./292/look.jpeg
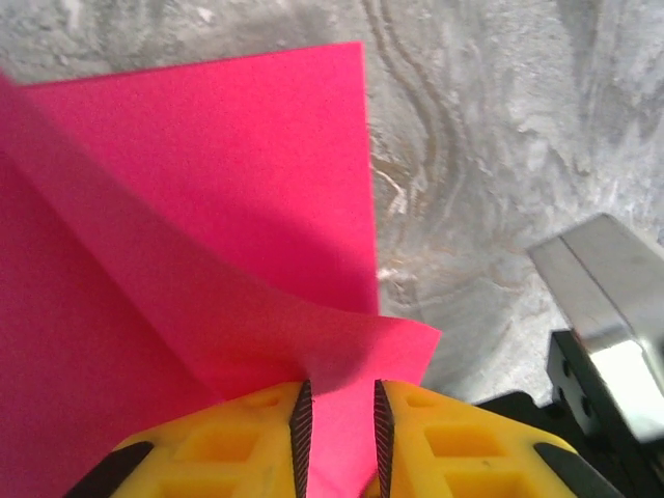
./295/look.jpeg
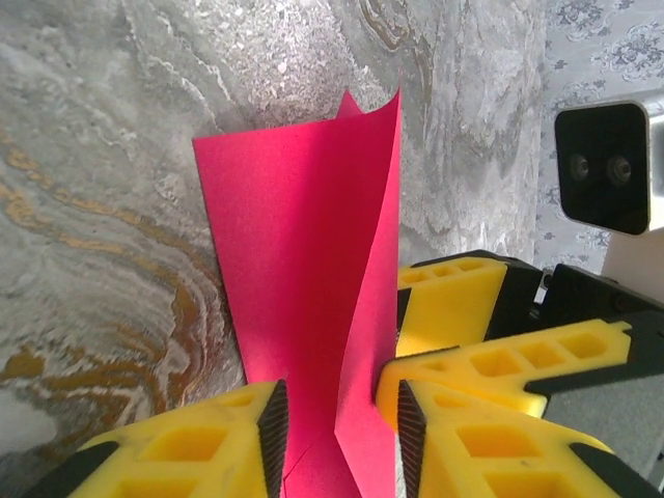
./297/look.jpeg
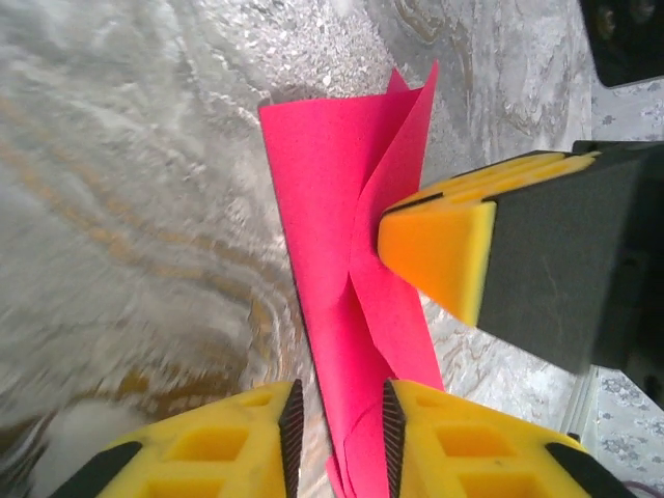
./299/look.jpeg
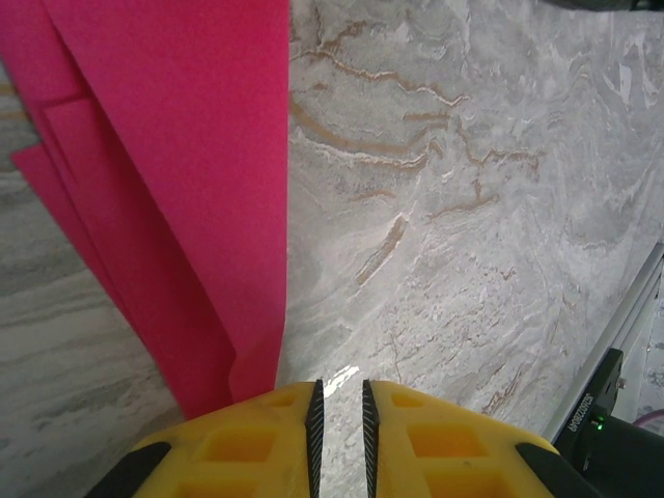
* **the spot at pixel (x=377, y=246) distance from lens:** 11 cm
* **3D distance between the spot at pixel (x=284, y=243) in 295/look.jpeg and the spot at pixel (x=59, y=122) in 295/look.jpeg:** 6 cm
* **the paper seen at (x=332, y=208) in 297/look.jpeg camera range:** 12 cm
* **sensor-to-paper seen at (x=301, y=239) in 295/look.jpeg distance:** 11 cm
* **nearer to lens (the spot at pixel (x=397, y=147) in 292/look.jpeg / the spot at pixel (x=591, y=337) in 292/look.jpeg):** the spot at pixel (x=591, y=337) in 292/look.jpeg
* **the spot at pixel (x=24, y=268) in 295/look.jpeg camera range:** 7 cm
